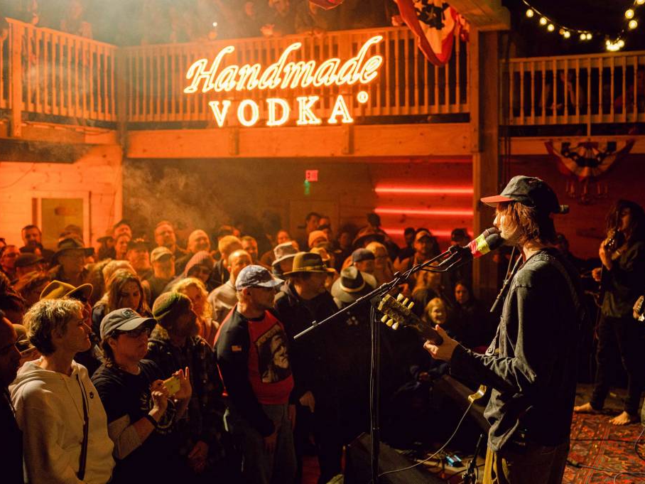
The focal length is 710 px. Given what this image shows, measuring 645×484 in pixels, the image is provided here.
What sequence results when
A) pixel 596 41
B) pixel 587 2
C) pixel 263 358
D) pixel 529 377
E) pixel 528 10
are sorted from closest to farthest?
1. pixel 529 377
2. pixel 263 358
3. pixel 587 2
4. pixel 528 10
5. pixel 596 41

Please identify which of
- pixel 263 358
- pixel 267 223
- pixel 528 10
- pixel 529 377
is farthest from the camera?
pixel 267 223

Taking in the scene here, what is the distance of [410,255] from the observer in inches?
438

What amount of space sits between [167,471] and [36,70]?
30.5 ft

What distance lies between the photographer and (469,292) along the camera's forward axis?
836 centimetres

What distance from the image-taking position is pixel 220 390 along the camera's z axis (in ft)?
15.9

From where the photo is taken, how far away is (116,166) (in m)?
13.6

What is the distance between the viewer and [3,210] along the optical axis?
534 inches

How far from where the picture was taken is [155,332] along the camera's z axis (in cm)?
453

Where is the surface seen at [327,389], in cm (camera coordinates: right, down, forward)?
(4, 122, 589)

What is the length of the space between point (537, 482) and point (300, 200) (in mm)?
13206

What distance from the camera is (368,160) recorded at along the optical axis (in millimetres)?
13945

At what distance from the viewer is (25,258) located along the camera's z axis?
7421mm

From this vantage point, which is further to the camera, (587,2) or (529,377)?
(587,2)

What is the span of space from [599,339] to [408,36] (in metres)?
5.93

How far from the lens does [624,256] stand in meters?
7.42

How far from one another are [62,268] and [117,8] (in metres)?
8.50

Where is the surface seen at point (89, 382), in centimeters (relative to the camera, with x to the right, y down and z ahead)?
(-112, 67, 344)

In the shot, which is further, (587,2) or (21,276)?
(21,276)

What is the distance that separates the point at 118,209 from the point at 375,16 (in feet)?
20.0

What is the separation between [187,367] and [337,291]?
2.78m

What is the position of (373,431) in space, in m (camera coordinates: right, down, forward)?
(0.26, 0.98, 3.69)

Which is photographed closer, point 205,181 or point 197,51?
point 197,51
